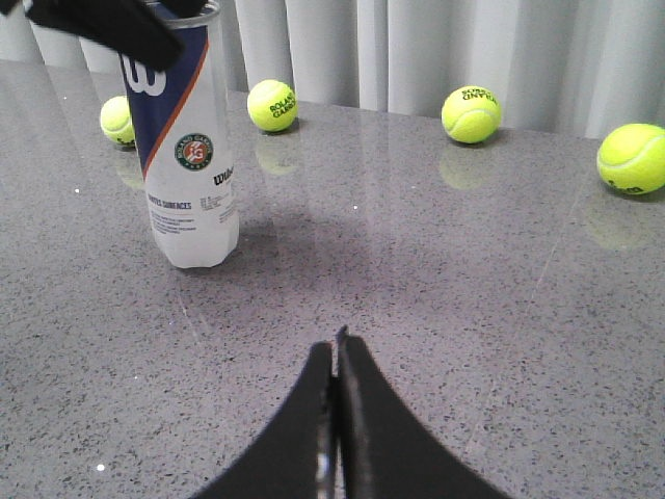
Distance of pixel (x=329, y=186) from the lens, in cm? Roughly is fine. ~57 centimetres
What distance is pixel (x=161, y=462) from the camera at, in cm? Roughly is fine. ~30 centimetres
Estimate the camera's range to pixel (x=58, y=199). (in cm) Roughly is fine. ~59 centimetres
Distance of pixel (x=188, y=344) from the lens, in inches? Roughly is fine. ~15 inches
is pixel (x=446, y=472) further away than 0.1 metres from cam no
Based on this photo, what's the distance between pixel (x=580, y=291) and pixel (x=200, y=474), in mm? ~298 millimetres
